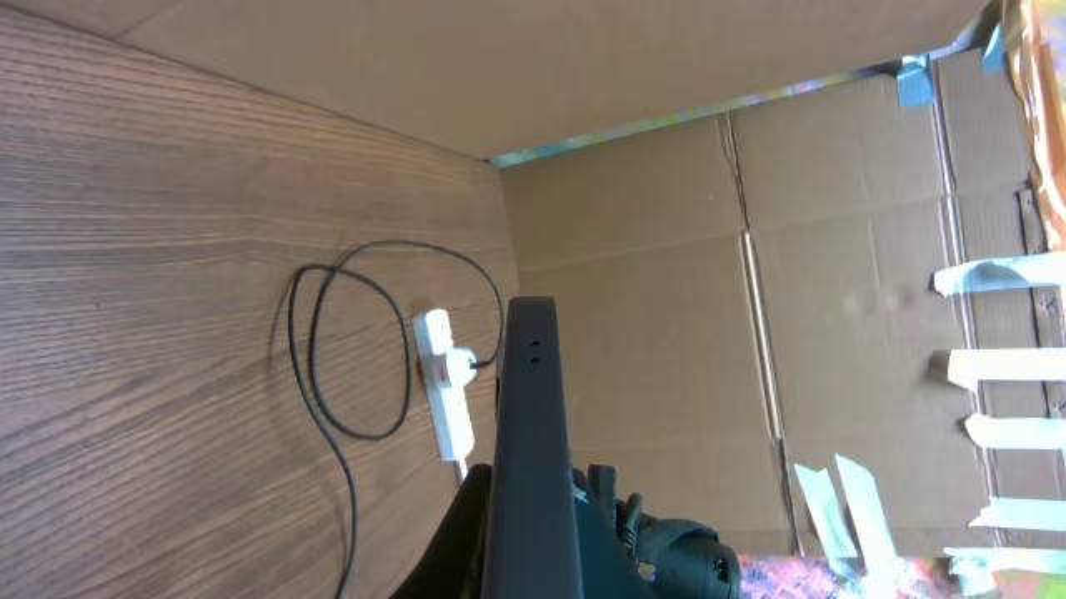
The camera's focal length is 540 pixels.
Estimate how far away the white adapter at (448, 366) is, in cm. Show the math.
Physical size ≈ 21.1 cm
Endpoints: (437, 308), (467, 455)
Apparent size = √((467 − 437)² + (455 − 308)²) = 150 px
Depth = focal length × physical size ÷ apparent size = 540 × 21.1 ÷ 150 = 76.0 cm
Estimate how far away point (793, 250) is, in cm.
93.9
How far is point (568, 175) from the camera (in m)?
1.05
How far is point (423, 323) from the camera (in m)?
0.72
